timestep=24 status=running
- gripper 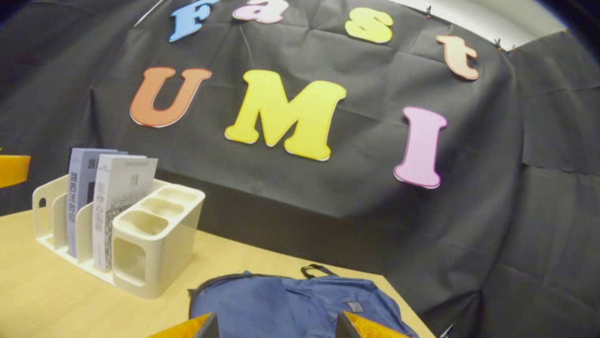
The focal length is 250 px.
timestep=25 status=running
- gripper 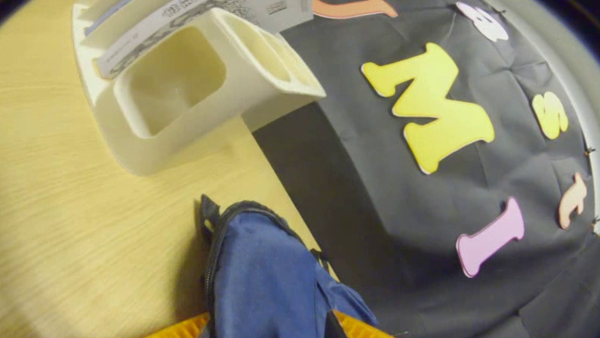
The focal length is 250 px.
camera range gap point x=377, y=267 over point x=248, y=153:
0.088 metres
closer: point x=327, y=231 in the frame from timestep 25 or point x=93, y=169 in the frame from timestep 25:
point x=93, y=169 in the frame from timestep 25
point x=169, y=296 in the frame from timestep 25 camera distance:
0.139 metres
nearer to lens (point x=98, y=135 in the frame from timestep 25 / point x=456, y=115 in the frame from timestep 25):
point x=98, y=135 in the frame from timestep 25
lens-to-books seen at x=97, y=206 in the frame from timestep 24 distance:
0.307 metres
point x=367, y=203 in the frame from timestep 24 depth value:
0.725 metres
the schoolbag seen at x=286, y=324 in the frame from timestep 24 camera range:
0.293 metres
